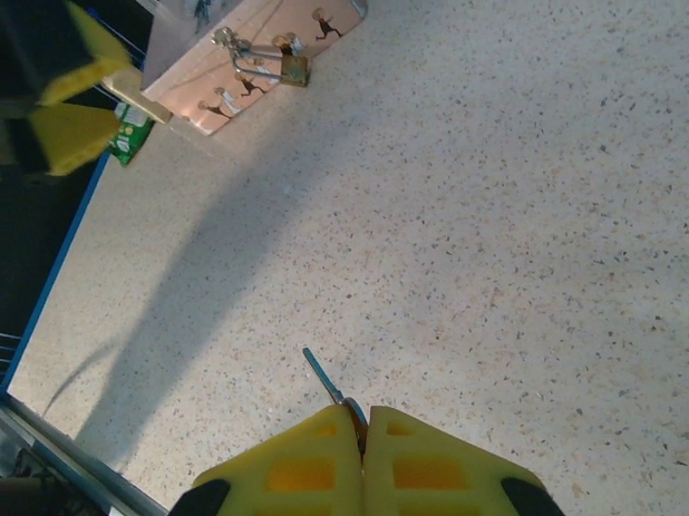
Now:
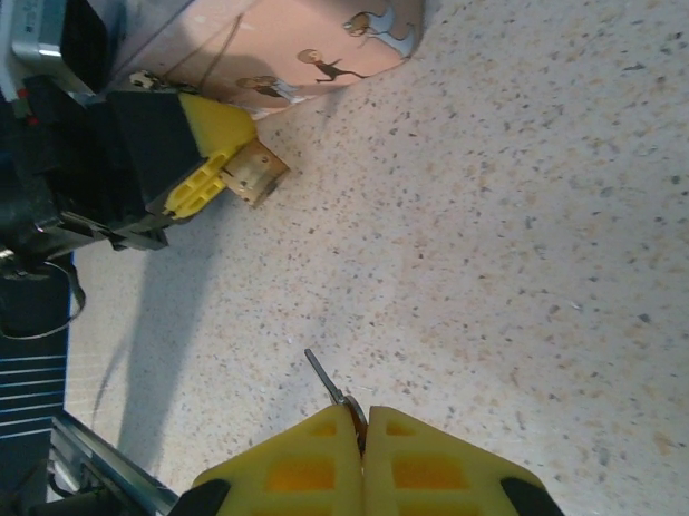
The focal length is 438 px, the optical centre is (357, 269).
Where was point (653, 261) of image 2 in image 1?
[590, 377]
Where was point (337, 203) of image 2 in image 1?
[376, 281]
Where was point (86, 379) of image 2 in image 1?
[50, 366]
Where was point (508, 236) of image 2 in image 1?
[503, 340]
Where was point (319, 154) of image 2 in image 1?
[369, 241]
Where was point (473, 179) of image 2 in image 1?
[486, 296]
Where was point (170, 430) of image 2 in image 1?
[152, 431]
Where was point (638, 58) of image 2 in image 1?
[601, 257]
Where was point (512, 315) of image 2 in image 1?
[495, 392]
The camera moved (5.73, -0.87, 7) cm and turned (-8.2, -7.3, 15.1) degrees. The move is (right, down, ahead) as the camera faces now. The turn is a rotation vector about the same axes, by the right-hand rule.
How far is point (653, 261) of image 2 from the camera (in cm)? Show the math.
Same point in image 1: (590, 377)
Lens distortion: small
With the camera's turn undone = (590, 377) rotated by (8.2, 7.3, -15.1) degrees = (676, 243)
Disparity in x = 676 - 653 = 23 px
Pixels from centre = 676 - 357 = 319 px
Depth = (focal length * move right - pixels from centre * move ahead) / disparity = (438 * 5.73 - 319 * 7) / 23 = (2509.74 - 2233) / 23 = 276.74 / 23 = 12.0 cm
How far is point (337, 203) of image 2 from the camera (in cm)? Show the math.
Same point in image 1: (376, 281)
Lens distortion: small
With the camera's turn undone = (376, 281) rotated by (8.2, 7.3, -15.1) degrees = (427, 206)
Disparity in x = 427 - 337 = 90 px
Pixels from centre = 427 - 357 = 70 px
Depth = (focal length * move right - pixels from centre * move ahead) / disparity = (438 * 5.73 - 70 * 7) / 90 = (2509.74 - 490) / 90 = 2019.74 / 90 = 22.4 cm
